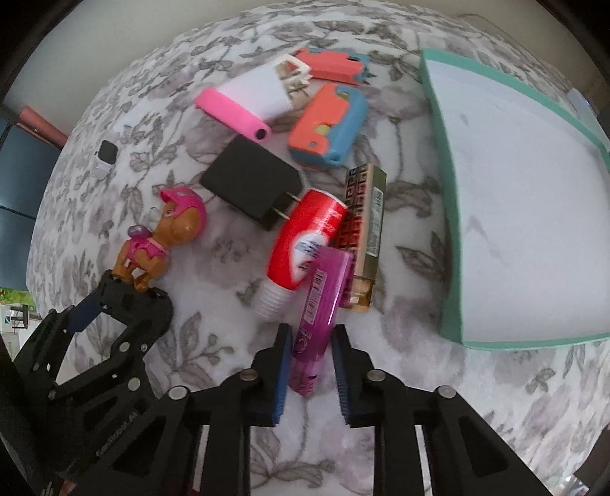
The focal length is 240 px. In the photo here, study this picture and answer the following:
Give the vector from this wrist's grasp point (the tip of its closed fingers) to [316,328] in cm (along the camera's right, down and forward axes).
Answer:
(0.2, -0.7, -1.7)

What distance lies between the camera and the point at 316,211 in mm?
115

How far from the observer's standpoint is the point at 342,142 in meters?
0.127

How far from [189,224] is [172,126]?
156mm

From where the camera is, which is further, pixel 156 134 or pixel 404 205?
pixel 156 134

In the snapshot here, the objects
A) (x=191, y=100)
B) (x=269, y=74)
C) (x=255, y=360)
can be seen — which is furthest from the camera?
(x=191, y=100)

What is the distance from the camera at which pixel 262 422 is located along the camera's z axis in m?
0.065

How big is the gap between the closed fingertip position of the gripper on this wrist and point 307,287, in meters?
0.026

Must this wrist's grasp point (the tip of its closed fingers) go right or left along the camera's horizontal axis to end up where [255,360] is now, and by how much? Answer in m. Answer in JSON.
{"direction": "left", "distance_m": 0.024}

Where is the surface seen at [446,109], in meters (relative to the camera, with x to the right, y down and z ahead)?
(0.110, -0.127, 0.131)

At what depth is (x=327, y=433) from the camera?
119 mm

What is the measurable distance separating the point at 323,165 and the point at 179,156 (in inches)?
5.40

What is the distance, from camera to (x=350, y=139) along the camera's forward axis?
0.130 m

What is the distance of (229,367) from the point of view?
0.136m

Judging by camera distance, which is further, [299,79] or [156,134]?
[156,134]

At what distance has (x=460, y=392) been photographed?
108mm

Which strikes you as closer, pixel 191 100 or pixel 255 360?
pixel 255 360

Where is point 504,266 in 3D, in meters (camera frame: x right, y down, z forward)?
(0.124, -0.001, 0.111)

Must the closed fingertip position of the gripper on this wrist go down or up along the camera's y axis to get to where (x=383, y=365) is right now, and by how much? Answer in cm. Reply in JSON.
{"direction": "down", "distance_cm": 1.8}

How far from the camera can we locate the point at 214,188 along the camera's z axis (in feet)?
0.406

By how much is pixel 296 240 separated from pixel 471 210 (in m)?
0.112

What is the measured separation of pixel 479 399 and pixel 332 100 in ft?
0.729

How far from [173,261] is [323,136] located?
0.137 m

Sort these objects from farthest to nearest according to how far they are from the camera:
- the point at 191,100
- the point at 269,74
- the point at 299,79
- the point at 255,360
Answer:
the point at 191,100 → the point at 299,79 → the point at 269,74 → the point at 255,360

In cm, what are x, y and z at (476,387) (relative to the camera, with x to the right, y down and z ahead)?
(10.5, 7.4, 10.6)

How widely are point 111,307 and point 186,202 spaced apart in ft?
0.293

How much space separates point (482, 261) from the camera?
0.378ft
